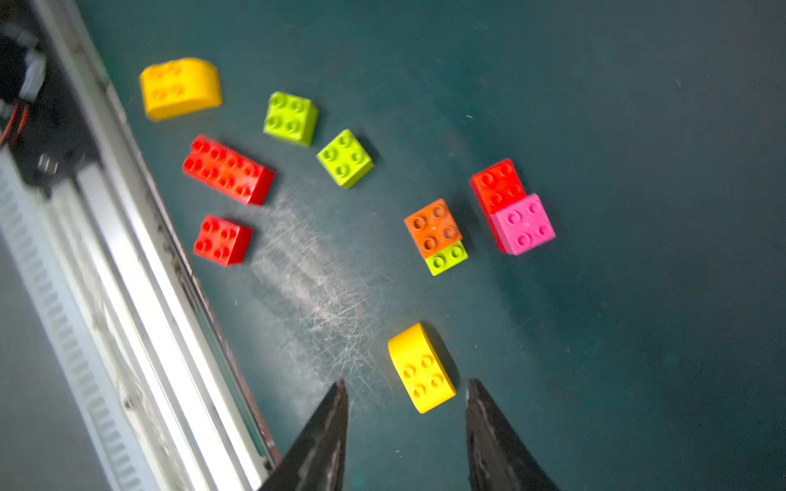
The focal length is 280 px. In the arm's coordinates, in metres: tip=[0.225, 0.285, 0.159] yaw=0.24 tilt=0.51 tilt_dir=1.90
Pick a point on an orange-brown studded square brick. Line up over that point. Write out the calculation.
Orange-brown studded square brick: pixel (432, 227)
Where the gripper would land: (406, 310)
Error right in the image ≈ 0.021 m
Error up in the image ≈ 0.066 m
Image right, in the arm's axes = (cos(yaw), sin(yaw)) = (cos(0.24), sin(0.24)) = (0.971, 0.238)
Image up, in the arm's axes = (-sin(yaw), cos(yaw)) = (-0.238, 0.971)
Move = error right × image right + error up × image up = 0.021 × (0.971, 0.238) + 0.066 × (-0.238, 0.971) = (0.005, 0.069) m
Target = tip + move = (0.225, 0.285) + (0.005, 0.069) = (0.230, 0.354) m
Length of the move = √(0.005² + 0.069²) = 0.069 m
Already lined up (within 0.02 m)? 0.069 ≥ 0.02, so no
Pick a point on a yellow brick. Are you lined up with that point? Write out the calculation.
Yellow brick: pixel (416, 362)
Where the gripper would land: (406, 310)
Error right in the image ≈ 0.009 m
Error up in the image ≈ -0.036 m
Image right, in the arm's axes = (cos(yaw), sin(yaw)) = (cos(0.24), sin(0.24)) = (0.971, 0.238)
Image up, in the arm's axes = (-sin(yaw), cos(yaw)) = (-0.238, 0.971)
Move = error right × image right + error up × image up = 0.009 × (0.971, 0.238) + (-0.036) × (-0.238, 0.971) = (0.017, -0.033) m
Target = tip + move = (0.225, 0.285) + (0.017, -0.033) = (0.242, 0.252) m
Length of the move = √(0.017² + (-0.033)²) = 0.037 m
Lined up (within 0.02 m)? 0.037 ≥ 0.02, so no
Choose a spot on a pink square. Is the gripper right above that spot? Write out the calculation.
Pink square: pixel (522, 224)
Where the gripper would land: (406, 310)
Error right in the image ≈ 0.086 m
Error up in the image ≈ 0.068 m
Image right, in the arm's axes = (cos(yaw), sin(yaw)) = (cos(0.24), sin(0.24)) = (0.971, 0.238)
Image up, in the arm's axes = (-sin(yaw), cos(yaw)) = (-0.238, 0.971)
Move = error right × image right + error up × image up = 0.086 × (0.971, 0.238) + 0.068 × (-0.238, 0.971) = (0.067, 0.086) m
Target = tip + move = (0.225, 0.285) + (0.067, 0.086) = (0.292, 0.371) m
Length of the move = √(0.067² + 0.086²) = 0.109 m
Lined up (within 0.02 m)? 0.109 ≥ 0.02, so no
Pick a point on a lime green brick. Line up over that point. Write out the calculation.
Lime green brick: pixel (290, 121)
Where the gripper would land: (406, 310)
Error right in the image ≈ -0.096 m
Error up in the image ≈ 0.150 m
Image right, in the arm's axes = (cos(yaw), sin(yaw)) = (cos(0.24), sin(0.24)) = (0.971, 0.238)
Image up, in the arm's axes = (-sin(yaw), cos(yaw)) = (-0.238, 0.971)
Move = error right × image right + error up × image up = -0.096 × (0.971, 0.238) + 0.150 × (-0.238, 0.971) = (-0.129, 0.123) m
Target = tip + move = (0.225, 0.285) + (-0.129, 0.123) = (0.096, 0.408) m
Length of the move = √((-0.129)² + 0.123²) = 0.178 m
Already lined up (within 0.02 m)? 0.178 ≥ 0.02, so no
